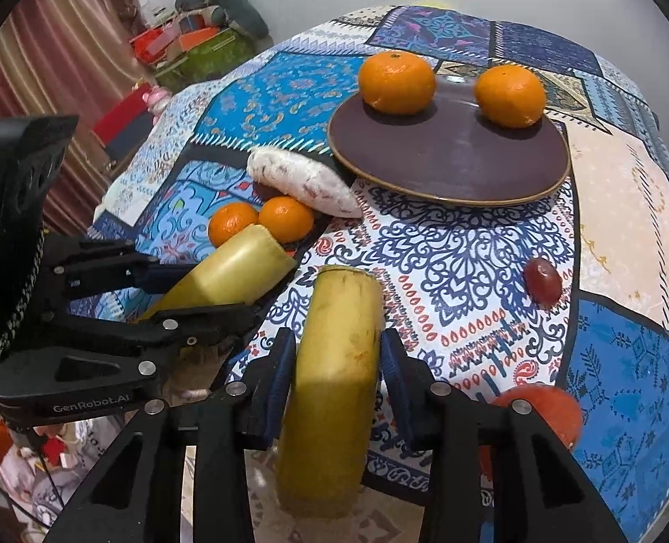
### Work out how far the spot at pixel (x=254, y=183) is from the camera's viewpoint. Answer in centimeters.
20.5 centimeters

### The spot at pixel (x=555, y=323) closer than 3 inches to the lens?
No

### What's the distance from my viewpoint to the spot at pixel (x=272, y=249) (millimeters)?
143 millimeters

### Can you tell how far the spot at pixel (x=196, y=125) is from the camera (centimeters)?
28.0 centimeters

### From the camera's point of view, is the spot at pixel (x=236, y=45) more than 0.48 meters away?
Yes

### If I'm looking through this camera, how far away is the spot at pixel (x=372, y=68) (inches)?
7.2 inches

